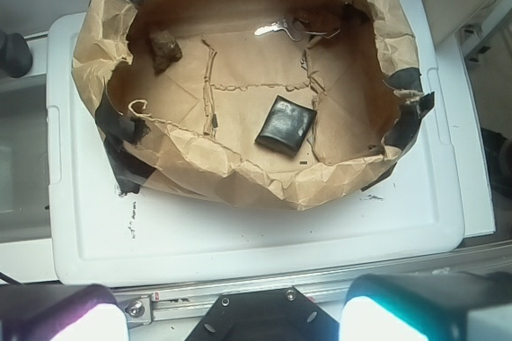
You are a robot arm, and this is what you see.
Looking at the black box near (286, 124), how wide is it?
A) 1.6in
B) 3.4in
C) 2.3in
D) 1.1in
A
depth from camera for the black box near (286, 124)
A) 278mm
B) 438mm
A
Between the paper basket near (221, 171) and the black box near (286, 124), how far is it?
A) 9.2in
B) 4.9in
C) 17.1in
B
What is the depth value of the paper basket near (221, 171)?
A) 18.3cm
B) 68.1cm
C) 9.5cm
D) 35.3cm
A
